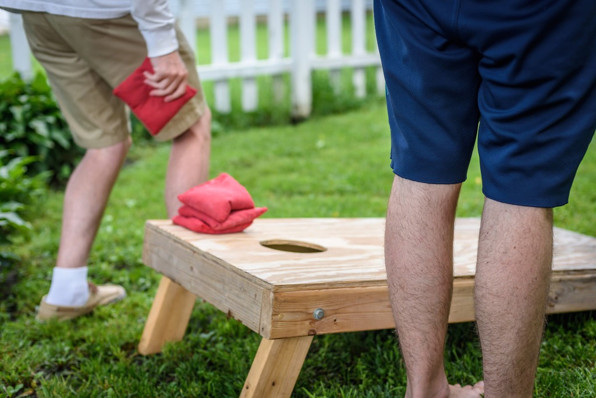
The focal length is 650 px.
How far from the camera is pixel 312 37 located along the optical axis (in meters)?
6.41

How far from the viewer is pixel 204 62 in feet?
34.7

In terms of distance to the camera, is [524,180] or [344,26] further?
[344,26]

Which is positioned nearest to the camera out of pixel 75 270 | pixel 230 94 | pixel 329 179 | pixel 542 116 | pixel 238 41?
pixel 542 116

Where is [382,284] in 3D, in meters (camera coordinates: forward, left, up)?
(1.80, -0.23, -0.23)

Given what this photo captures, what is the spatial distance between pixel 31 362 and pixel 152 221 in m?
0.61

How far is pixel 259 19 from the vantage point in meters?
17.5

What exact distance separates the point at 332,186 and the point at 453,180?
2891 mm

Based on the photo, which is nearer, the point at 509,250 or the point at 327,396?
the point at 509,250

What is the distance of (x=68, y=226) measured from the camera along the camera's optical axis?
2473 mm

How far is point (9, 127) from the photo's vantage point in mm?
4191

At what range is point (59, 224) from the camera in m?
3.65

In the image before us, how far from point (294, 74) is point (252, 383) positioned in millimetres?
4966

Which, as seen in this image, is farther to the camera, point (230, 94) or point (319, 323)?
point (230, 94)

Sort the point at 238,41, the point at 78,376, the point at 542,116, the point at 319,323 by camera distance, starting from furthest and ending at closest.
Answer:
the point at 238,41
the point at 78,376
the point at 319,323
the point at 542,116

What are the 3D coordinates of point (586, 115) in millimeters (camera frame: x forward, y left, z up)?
(1208, -535, 154)

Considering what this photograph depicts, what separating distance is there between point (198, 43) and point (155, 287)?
39.5ft

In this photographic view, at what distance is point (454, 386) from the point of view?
1654 mm

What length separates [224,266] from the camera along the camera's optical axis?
183cm

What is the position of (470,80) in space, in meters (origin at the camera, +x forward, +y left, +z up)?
(1.30, -0.34, 0.24)

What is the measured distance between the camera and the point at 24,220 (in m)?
3.70

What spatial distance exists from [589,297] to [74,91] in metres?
1.97

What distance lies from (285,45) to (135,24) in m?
7.60
